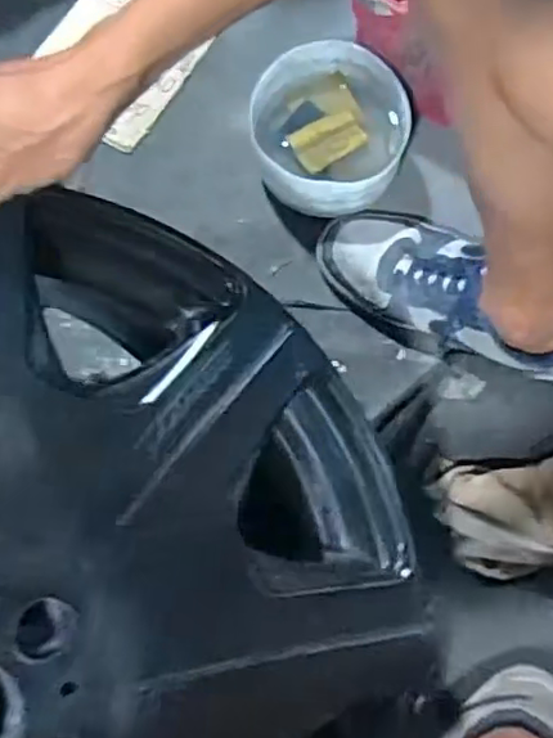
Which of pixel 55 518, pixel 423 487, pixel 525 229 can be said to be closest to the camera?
pixel 55 518

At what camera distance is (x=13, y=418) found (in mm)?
418

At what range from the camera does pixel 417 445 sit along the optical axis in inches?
28.44

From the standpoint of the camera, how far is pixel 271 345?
47.4 centimetres

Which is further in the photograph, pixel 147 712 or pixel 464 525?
pixel 464 525

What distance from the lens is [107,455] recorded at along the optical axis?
0.445 meters

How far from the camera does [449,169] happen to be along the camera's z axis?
776 mm

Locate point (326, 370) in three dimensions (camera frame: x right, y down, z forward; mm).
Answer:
(31, -2, 493)

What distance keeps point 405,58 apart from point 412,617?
0.500 metres

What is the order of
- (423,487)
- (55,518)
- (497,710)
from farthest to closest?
(423,487) → (497,710) → (55,518)

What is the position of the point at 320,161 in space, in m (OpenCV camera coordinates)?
(0.045, -0.209, 0.743)

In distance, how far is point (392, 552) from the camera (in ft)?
1.661

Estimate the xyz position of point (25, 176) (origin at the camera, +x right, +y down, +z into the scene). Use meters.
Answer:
(-0.125, -0.095, 0.364)

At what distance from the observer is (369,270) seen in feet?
2.393

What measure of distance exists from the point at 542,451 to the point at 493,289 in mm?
195

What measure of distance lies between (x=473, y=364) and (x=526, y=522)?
148 mm

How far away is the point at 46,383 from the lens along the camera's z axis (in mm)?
423

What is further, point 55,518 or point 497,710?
point 497,710

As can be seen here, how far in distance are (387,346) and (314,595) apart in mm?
321

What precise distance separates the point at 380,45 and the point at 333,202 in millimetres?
167

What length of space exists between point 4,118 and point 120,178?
1.316 ft

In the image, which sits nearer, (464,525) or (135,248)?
(135,248)

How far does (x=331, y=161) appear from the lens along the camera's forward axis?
740 millimetres
